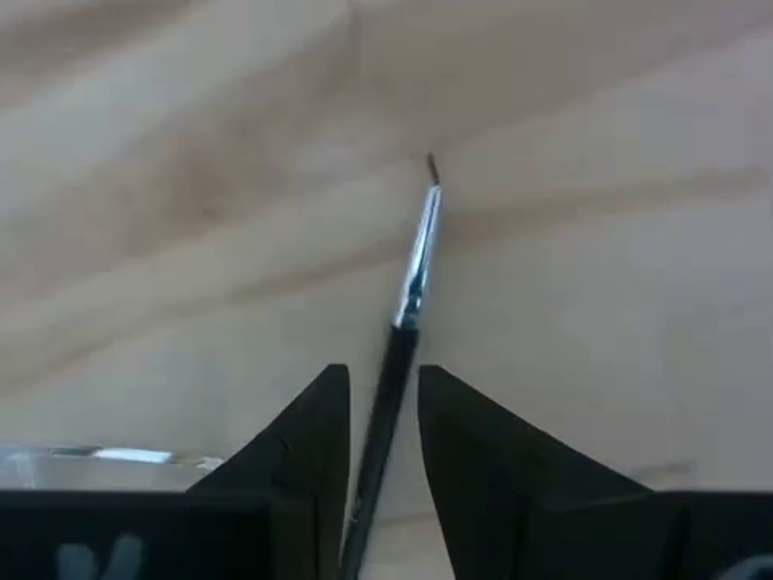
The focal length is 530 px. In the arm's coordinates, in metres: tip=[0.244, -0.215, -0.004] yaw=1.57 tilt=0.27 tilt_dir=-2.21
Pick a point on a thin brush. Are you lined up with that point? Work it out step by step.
Thin brush: pixel (405, 306)
Going straight down, the gripper lands at: (389, 367)
Error right in the picture ≈ 0.003 m
Error up in the picture ≈ 0.014 m
Picture right, in the arm's axes = (cos(yaw), sin(yaw)) = (cos(1.57), sin(1.57)) = (0.001, 1.000)
Picture up, in the arm's axes = (-sin(yaw), cos(yaw)) = (-1.000, 0.001)
Move = error right × picture right + error up × picture up = 0.003 × (0.001, 1.000) + 0.014 × (-1.000, 0.001) = (-0.014, 0.003) m
Goal = tip + move = (0.244, -0.215) + (-0.014, 0.003) = (0.230, -0.212) m
Distance to move = √((-0.014)² + 0.003²) = 0.014 m
Lined up (within 0.02 m)? 0.014 < 0.02, so yes
